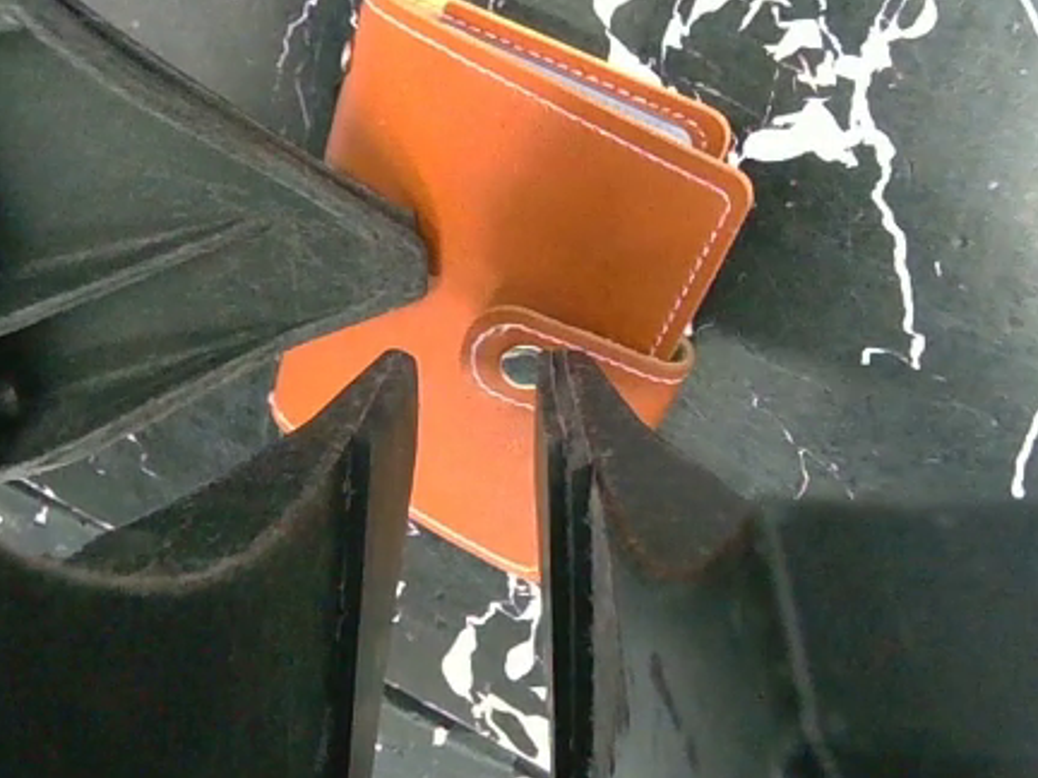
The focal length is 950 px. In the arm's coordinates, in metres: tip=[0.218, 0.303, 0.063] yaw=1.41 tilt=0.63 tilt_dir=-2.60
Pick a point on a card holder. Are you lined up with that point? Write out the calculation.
Card holder: at (580, 202)
Spot straight below the gripper: (542, 295)
Offset right in the image ≈ 0.007 m
Offset up in the image ≈ 0.018 m
Image right, in the arm's axes = (cos(yaw), sin(yaw)) = (cos(1.41), sin(1.41)) = (0.160, 0.987)
Image up, in the arm's axes = (-sin(yaw), cos(yaw)) = (-0.987, 0.160)
Move = offset right × image right + offset up × image up = 0.007 × (0.160, 0.987) + 0.018 × (-0.987, 0.160) = (-0.017, 0.010) m
Target = tip + move = (0.218, 0.303) + (-0.017, 0.010) = (0.201, 0.313) m
Length of the move = √((-0.017)² + 0.010²) = 0.01972 m
Lined up (within 0.02 m)? 0.01972 < 0.02, so yes
